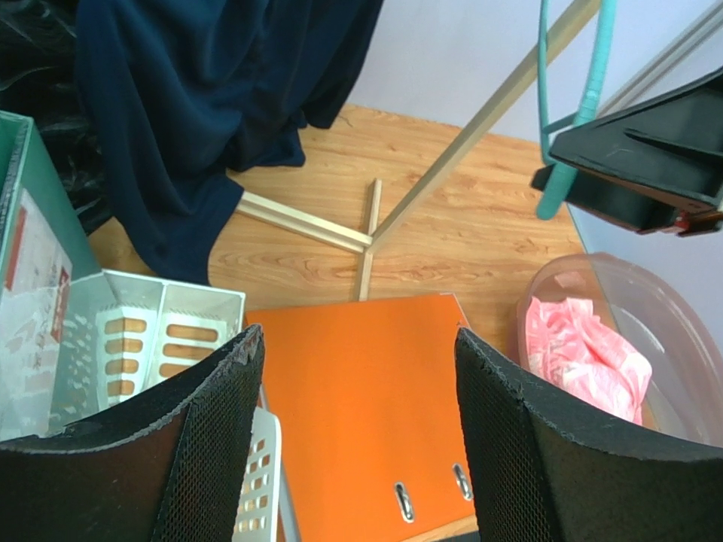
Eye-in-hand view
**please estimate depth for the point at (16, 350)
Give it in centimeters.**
26.1 centimetres

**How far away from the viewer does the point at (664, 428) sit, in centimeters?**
82.0 centimetres

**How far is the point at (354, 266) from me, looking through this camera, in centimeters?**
71.6 centimetres

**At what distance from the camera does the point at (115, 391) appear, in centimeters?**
51.2 centimetres

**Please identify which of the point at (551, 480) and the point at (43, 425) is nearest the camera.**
the point at (551, 480)

